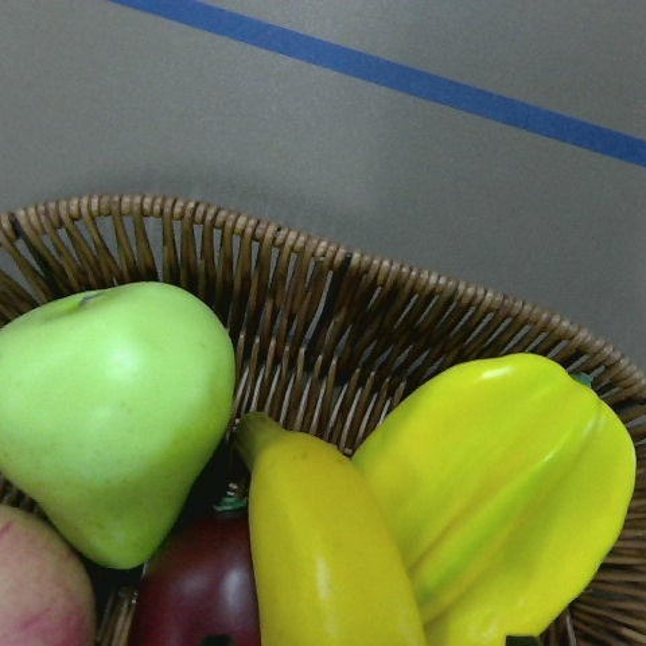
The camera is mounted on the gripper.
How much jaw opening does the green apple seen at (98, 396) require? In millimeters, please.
71 mm
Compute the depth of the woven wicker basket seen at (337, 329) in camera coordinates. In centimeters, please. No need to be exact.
21 cm
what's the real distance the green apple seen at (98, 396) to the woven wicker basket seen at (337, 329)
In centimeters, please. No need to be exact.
9 cm
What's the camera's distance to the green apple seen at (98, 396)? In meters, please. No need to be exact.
0.16 m
